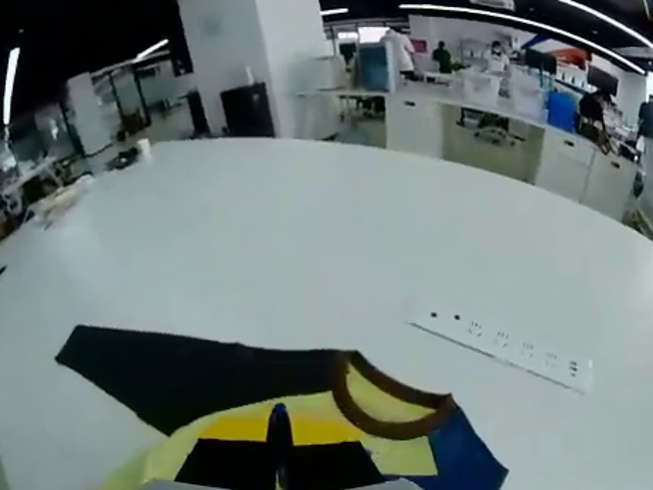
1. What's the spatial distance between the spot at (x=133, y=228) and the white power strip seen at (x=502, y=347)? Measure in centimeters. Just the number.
79.8
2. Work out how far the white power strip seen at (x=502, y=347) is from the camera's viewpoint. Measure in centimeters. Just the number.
32.1
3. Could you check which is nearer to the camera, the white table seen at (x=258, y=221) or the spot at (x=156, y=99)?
white table seen at (x=258, y=221)
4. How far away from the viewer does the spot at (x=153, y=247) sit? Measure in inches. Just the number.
22.1
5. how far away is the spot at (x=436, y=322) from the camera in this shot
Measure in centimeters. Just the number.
36.5
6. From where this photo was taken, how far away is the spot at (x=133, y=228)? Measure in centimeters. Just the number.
64.4
